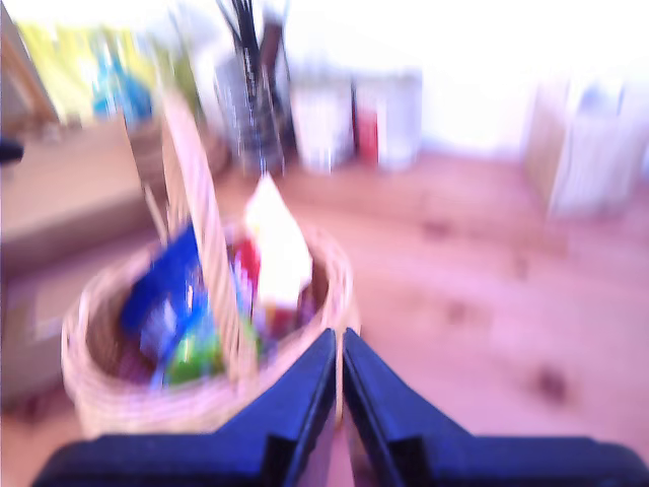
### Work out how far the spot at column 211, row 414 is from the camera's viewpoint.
0.276 metres

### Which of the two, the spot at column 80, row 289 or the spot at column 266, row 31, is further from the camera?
the spot at column 266, row 31

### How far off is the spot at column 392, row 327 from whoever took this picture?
0.468 metres

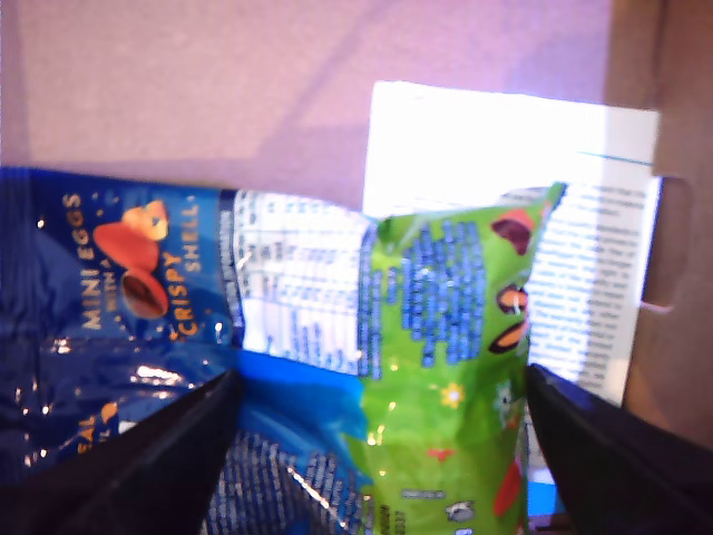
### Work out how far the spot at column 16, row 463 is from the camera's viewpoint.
0.129 metres

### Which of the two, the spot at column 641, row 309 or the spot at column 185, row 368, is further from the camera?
the spot at column 641, row 309

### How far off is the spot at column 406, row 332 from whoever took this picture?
0.111 metres

